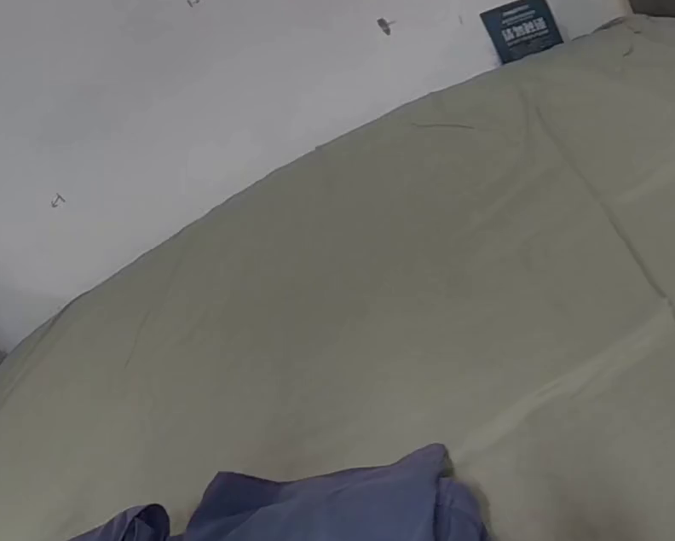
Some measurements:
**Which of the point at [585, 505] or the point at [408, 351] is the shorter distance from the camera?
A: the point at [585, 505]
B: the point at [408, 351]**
A

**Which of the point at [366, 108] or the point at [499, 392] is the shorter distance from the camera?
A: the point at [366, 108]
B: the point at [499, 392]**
B

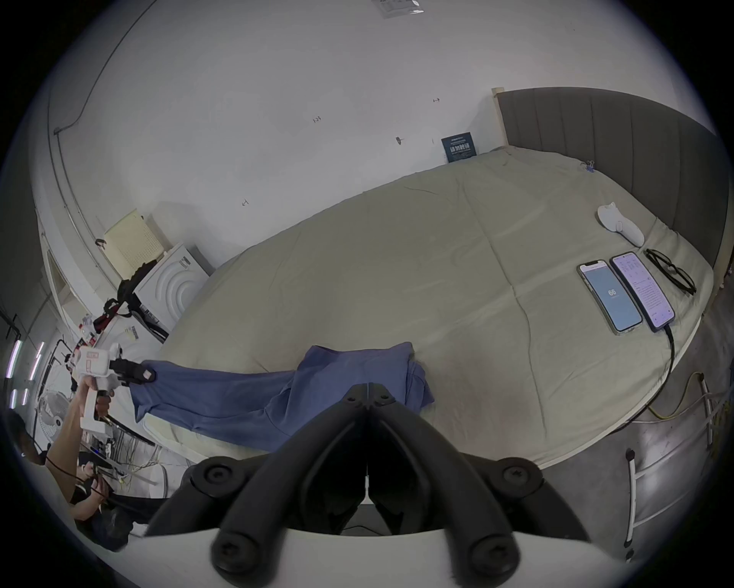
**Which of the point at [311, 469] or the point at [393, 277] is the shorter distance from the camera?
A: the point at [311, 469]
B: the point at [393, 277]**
A

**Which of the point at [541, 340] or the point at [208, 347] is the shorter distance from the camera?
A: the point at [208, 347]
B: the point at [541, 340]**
B

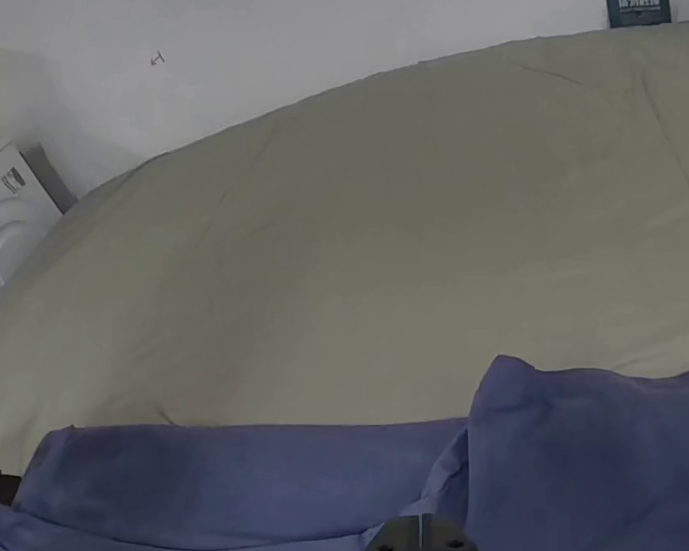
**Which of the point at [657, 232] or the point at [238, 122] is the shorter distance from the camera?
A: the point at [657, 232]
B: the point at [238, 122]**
A

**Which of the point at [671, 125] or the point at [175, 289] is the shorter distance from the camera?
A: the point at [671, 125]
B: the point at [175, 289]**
A

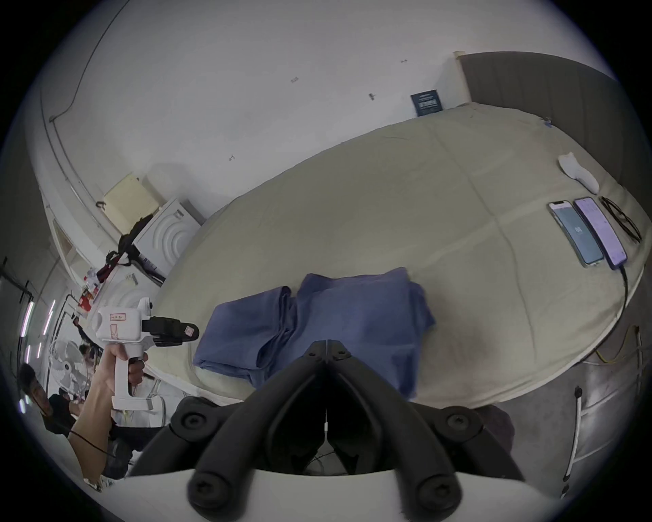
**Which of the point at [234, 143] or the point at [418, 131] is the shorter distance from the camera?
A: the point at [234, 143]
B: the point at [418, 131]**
B

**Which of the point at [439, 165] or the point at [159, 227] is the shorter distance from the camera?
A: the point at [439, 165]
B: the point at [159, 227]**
A

